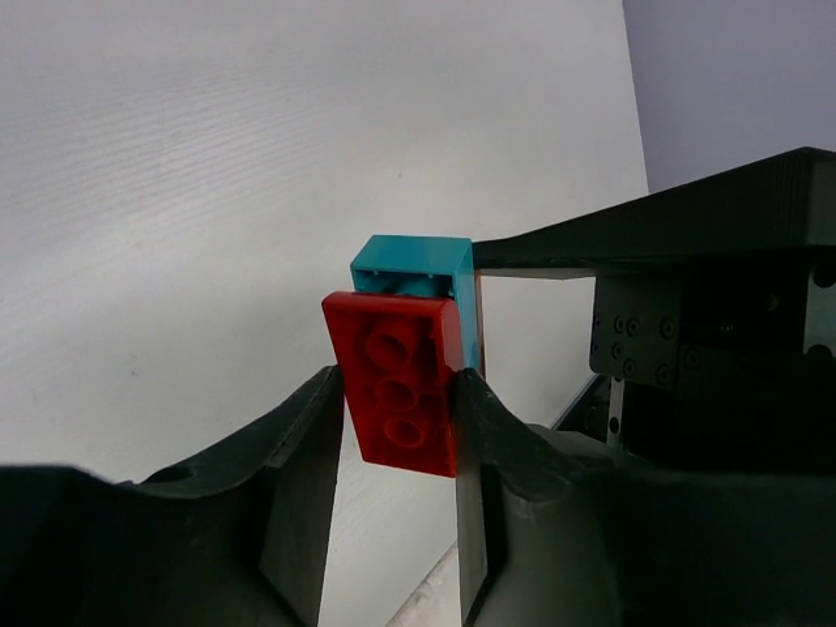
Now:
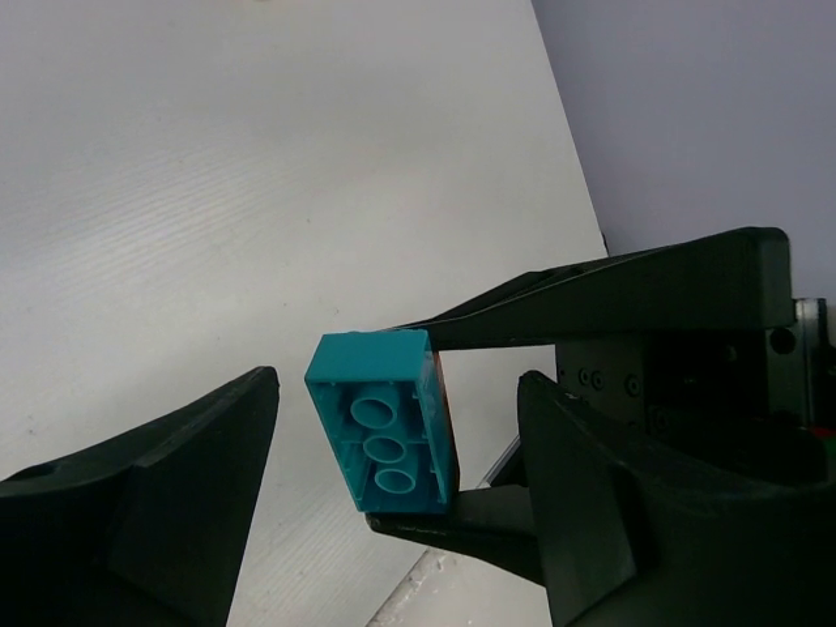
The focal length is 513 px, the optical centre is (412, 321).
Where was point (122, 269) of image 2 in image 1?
[230, 210]
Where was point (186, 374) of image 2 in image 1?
[281, 325]
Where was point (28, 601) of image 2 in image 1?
on the gripper
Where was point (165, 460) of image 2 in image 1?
on the gripper
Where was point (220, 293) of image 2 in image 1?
[317, 244]
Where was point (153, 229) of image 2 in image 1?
[261, 170]
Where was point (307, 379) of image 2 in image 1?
moved
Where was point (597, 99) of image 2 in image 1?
[667, 79]
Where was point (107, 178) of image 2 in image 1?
[223, 110]
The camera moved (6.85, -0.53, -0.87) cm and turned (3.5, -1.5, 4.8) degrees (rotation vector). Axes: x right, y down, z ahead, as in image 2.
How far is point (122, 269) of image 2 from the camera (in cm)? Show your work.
Same point in image 1: (230, 210)
Lens distortion: small
Without the rotation = (230, 210) rotated by (-3.5, 1.5, -4.8) degrees = (240, 258)
Shift in x = 240 - 122 = 118 px
Pixels from centre = 240 - 412 = -172 px
Depth = (focal length * move right - pixels from centre * move ahead) / shift = (513 * 6.85 - (-172) * (-0.87)) / 118 = (3514.05 - 149.64) / 118 = 3364.41 / 118 = 28.5 cm
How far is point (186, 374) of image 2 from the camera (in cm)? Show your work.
Same point in image 1: (281, 325)
Lens distortion: small
Without the rotation = (281, 325) rotated by (-3.5, 1.5, -4.8) degrees = (297, 367)
Shift in x = 297 - 186 = 111 px
Pixels from centre = 297 - 412 = -115 px
Depth = (focal length * move right - pixels from centre * move ahead) / shift = (513 * 6.85 - (-115) * (-0.87)) / 111 = (3514.05 - 100.05) / 111 = 3414 / 111 = 30.8 cm
